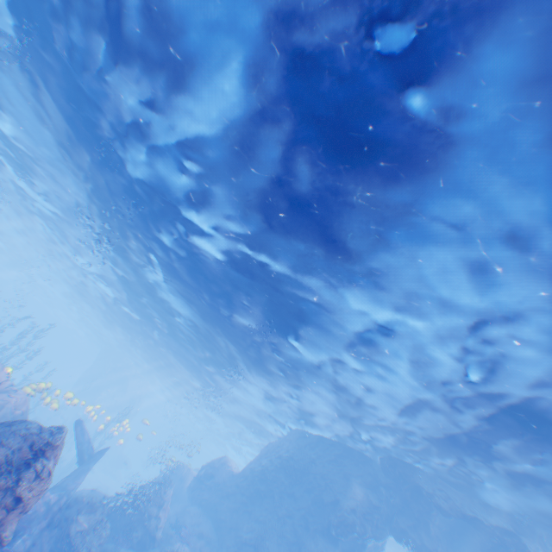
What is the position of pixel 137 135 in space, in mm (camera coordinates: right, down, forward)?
(-5353, -5419, 10672)

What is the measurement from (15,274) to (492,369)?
253 feet

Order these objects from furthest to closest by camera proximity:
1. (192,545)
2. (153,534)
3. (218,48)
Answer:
(192,545) > (153,534) > (218,48)

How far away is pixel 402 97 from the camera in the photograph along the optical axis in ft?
18.6

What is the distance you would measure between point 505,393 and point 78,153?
20544mm

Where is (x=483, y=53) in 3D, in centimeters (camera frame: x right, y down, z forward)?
(355, -380, 472)

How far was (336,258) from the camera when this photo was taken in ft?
30.2

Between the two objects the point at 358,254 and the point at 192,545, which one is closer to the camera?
the point at 358,254

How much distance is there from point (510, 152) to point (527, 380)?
6.93m

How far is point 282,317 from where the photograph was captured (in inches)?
522

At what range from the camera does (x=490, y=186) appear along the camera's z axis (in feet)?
19.1

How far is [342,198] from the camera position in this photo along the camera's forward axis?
7.76 m

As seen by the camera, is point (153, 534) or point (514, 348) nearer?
point (514, 348)

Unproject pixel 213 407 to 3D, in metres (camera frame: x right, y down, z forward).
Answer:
(-7.85, 16.52, 34.66)

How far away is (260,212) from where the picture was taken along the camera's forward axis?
9.74 m

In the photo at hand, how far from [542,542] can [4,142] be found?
36437mm

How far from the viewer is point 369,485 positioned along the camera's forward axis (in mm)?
17031

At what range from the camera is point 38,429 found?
24.0 feet

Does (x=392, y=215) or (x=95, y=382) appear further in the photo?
(x=95, y=382)

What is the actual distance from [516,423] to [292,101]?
12604 mm

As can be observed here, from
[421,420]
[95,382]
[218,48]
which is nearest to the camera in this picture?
[218,48]

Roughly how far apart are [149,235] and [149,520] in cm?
1637

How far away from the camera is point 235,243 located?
1160 cm
